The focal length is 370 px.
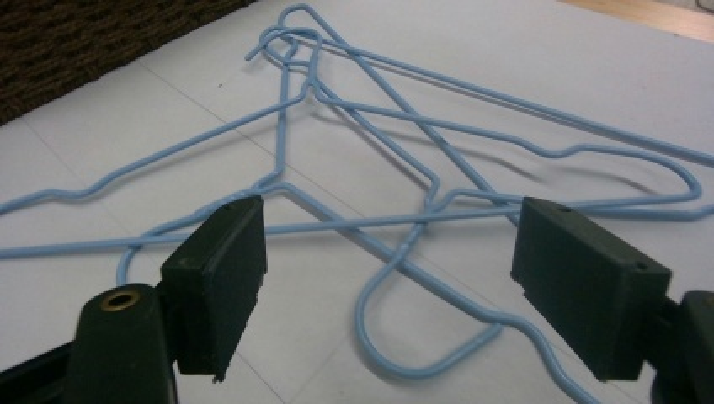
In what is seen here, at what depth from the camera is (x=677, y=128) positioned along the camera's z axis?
235 mm

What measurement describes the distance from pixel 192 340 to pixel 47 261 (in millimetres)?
185

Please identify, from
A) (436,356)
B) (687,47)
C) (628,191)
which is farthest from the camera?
(687,47)

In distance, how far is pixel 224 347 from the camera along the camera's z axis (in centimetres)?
7.3

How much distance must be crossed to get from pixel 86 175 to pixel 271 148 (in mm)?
119

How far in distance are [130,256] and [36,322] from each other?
0.048 metres

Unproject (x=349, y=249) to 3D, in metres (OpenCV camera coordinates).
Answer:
(-0.004, 0.025, 0.192)

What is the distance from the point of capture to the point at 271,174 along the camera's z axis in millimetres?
222

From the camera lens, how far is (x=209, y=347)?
0.229 feet

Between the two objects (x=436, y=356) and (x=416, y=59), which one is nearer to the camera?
(x=436, y=356)

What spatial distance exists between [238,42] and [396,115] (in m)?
0.174

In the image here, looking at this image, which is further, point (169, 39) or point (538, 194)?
point (169, 39)

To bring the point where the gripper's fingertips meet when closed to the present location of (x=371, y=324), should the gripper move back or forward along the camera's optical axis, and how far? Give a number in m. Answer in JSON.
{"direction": "forward", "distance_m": 0.056}

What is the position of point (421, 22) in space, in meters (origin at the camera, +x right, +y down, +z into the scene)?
(0.058, -0.159, 0.324)

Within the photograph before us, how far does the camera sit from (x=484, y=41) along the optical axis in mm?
302

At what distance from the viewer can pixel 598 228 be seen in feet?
0.262

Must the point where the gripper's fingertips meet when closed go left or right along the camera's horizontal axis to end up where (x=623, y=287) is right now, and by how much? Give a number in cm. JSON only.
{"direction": "right", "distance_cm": 4.0}

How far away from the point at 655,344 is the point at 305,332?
5.20 inches

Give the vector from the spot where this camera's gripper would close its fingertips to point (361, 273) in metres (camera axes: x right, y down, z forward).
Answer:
(-0.006, 0.030, 0.071)

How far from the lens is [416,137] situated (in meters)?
0.240

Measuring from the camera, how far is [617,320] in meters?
0.068

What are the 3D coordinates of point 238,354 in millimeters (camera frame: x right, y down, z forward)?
(-53, 68, 163)

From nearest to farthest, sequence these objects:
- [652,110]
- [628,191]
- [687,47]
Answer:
[628,191]
[652,110]
[687,47]

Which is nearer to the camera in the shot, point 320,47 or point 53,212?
point 53,212

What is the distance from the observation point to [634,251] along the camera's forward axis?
7.1cm

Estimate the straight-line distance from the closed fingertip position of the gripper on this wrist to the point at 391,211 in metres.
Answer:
0.094

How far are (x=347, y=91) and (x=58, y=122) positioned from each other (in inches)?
8.32
